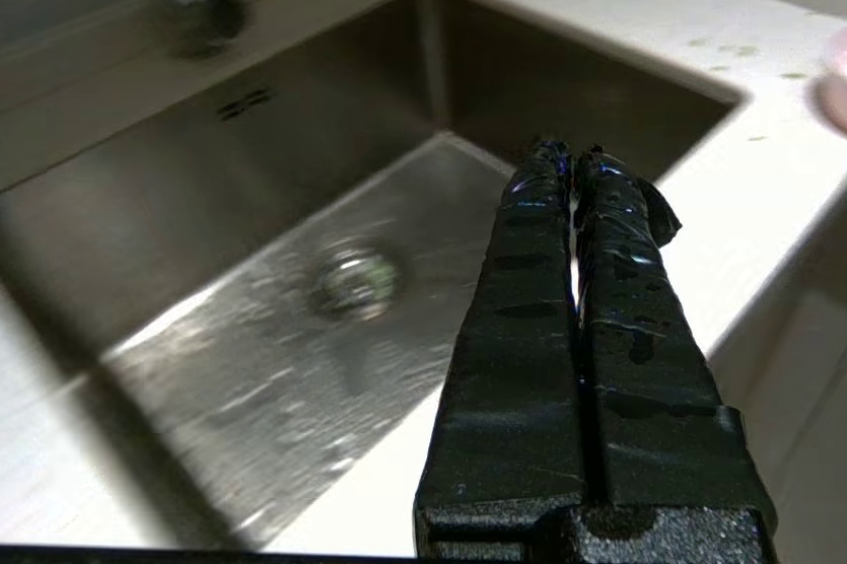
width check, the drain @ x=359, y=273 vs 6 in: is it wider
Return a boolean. False
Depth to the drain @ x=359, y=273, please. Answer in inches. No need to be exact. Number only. 28
